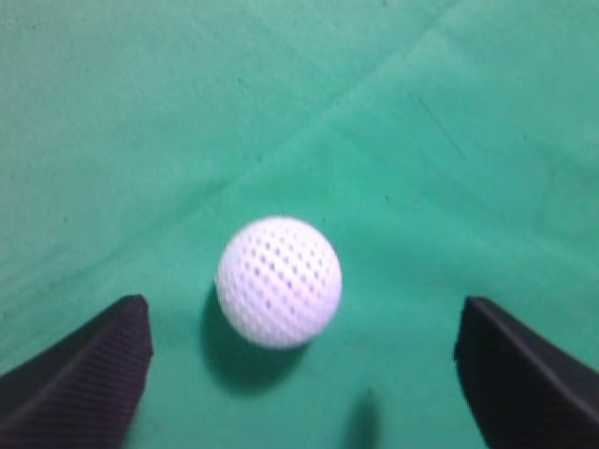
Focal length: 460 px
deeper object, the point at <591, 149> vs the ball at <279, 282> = point at <591, 149>
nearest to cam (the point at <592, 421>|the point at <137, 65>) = point at <592, 421>
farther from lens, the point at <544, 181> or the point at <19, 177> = point at <544, 181>
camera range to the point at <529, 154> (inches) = 7.2
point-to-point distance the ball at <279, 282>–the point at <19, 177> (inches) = 3.8
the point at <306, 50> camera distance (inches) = 6.6
